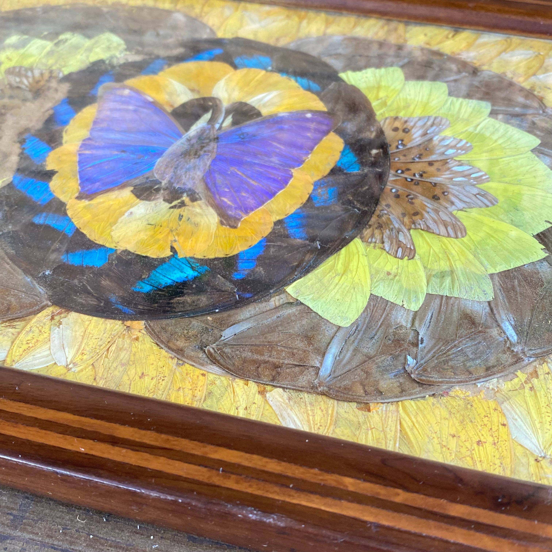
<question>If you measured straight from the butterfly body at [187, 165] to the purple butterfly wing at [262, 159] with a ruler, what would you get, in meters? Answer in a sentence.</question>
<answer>The butterfly body at [187, 165] and the purple butterfly wing at [262, 159] sit about 0.028m from each other.</answer>
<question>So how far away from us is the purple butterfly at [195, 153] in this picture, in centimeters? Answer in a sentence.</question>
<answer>Looking through the camera, the purple butterfly at [195, 153] is about 25.8cm away.</answer>
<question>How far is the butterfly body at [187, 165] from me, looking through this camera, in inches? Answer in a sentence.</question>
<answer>From where the picture was taken, the butterfly body at [187, 165] is about 10.0in away.</answer>
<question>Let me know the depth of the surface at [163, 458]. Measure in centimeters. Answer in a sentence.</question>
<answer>The surface at [163, 458] lies at roughly 20.3cm from the camera.</answer>
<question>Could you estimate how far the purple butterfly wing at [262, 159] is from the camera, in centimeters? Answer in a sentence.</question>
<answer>The depth of the purple butterfly wing at [262, 159] is 25.5cm.</answer>
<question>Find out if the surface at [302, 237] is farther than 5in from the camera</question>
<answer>yep</answer>
